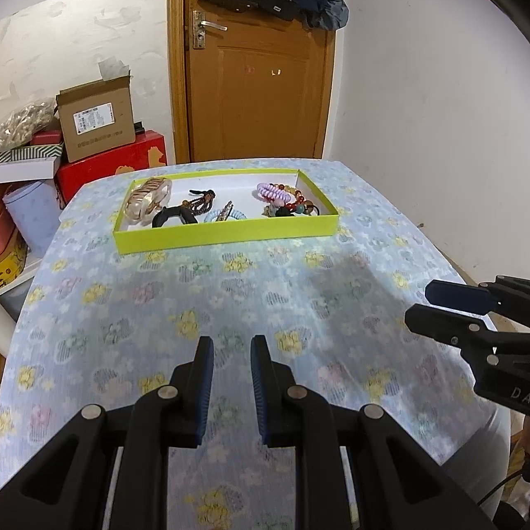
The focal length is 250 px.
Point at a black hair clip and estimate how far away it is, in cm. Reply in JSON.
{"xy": [180, 211], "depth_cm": 32.1}
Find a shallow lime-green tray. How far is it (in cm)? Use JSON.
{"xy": [189, 235], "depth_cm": 28.1}
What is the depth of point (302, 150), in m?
1.285
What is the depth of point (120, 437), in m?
0.064
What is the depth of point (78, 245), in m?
0.302
